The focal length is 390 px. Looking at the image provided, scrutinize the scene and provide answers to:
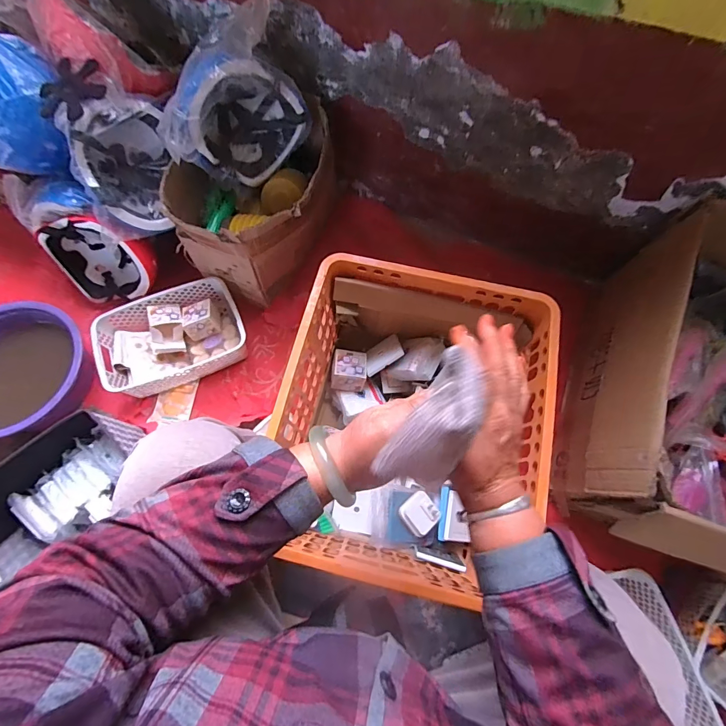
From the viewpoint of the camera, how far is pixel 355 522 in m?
0.736

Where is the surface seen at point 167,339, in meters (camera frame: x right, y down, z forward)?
(-0.436, -0.052, 0.862)

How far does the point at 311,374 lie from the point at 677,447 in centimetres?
66.9

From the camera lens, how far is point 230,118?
2.635ft

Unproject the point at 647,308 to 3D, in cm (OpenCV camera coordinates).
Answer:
(48.5, -9.2, 65.8)

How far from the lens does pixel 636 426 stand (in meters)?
0.574

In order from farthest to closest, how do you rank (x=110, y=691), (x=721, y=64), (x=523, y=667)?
(x=721, y=64)
(x=523, y=667)
(x=110, y=691)

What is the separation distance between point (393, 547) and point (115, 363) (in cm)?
69.2

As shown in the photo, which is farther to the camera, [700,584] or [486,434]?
[700,584]

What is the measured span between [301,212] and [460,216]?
428 millimetres

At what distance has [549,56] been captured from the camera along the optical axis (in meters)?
0.591

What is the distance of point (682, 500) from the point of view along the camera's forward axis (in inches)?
24.56

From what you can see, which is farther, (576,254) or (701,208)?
(576,254)

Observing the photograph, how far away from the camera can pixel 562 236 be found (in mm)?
870

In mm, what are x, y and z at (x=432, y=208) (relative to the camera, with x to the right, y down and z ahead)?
(172, -384, 958)

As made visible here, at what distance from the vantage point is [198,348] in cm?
88.1

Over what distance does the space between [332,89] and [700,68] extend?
0.598m

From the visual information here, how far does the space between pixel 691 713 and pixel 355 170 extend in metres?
1.199

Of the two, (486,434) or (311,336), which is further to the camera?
(311,336)

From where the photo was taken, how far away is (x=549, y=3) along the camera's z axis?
1.773 feet

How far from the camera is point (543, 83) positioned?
62.6 cm

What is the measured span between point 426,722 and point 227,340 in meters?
0.773

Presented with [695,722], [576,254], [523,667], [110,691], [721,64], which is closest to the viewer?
[110,691]
